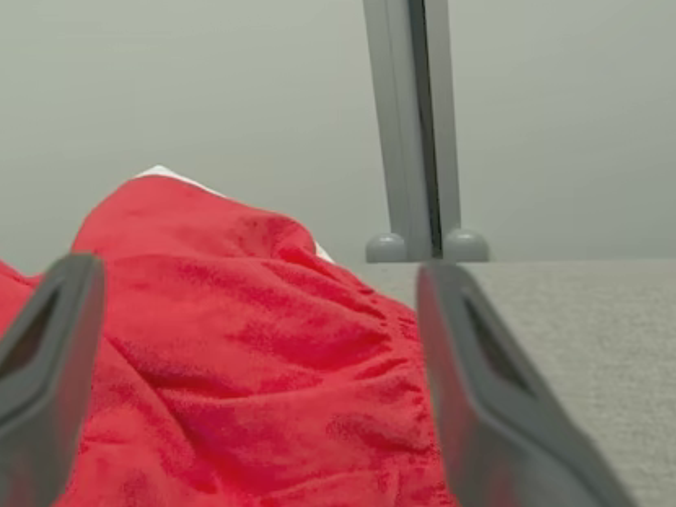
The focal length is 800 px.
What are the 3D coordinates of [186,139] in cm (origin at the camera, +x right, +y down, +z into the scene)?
(-13.9, -10.5, 71.9)

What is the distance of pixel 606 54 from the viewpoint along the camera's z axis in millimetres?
620

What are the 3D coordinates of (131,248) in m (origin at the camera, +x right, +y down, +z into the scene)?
(-0.062, -0.002, 0.236)

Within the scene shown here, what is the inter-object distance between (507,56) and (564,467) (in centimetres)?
59.6

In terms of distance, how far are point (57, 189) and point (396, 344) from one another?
61.6 cm

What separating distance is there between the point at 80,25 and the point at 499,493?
692 millimetres

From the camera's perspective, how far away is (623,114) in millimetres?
640

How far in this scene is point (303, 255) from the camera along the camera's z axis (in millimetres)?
267

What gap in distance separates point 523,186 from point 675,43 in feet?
0.515

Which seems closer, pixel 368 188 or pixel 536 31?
pixel 536 31

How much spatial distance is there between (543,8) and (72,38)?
40.0 cm

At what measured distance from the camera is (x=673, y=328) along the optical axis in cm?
34.9

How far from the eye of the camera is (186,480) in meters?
0.195

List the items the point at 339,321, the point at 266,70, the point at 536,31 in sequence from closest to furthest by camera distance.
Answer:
the point at 339,321 < the point at 536,31 < the point at 266,70

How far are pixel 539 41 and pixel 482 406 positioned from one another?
0.587 metres

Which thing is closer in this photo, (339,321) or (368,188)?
(339,321)

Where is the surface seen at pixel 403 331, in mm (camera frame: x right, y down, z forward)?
(20, 24, 255)

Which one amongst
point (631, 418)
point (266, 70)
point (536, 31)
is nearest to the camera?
point (631, 418)

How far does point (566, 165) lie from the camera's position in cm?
66.8

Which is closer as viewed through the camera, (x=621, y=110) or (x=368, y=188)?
(x=621, y=110)

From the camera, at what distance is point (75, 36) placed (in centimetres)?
69.2

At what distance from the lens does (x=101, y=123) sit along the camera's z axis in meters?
0.729

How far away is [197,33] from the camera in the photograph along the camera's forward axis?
671 millimetres
